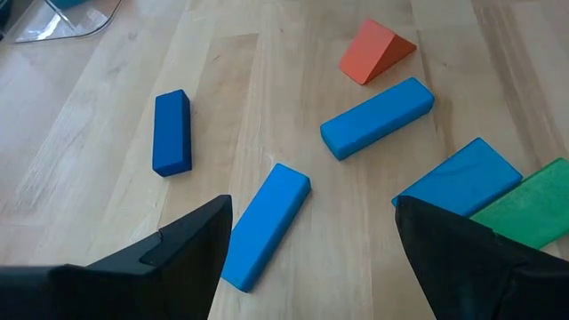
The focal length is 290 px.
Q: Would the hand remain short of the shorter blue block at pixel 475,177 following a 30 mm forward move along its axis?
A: yes
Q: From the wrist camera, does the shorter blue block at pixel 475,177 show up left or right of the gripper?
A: right
